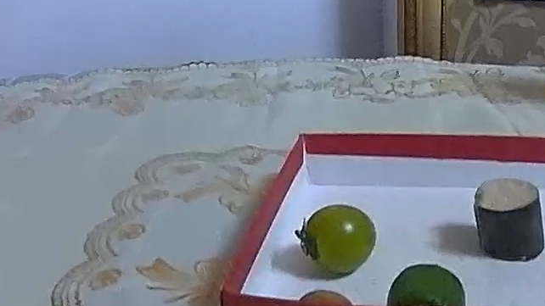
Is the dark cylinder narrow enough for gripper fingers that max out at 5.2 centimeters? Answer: Yes.
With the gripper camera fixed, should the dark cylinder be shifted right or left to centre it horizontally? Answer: left
